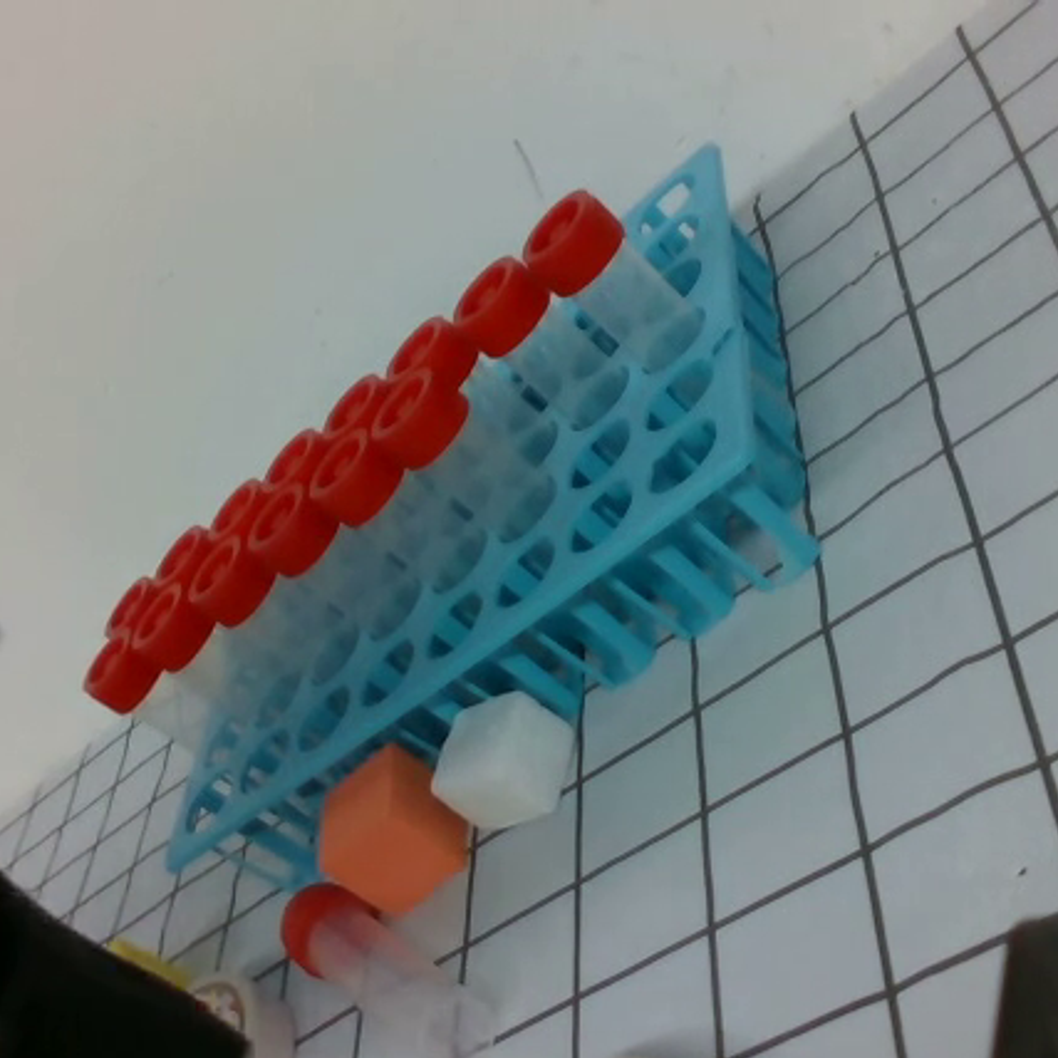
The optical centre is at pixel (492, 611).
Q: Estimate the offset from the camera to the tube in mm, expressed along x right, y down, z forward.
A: (-30, 101, 419)
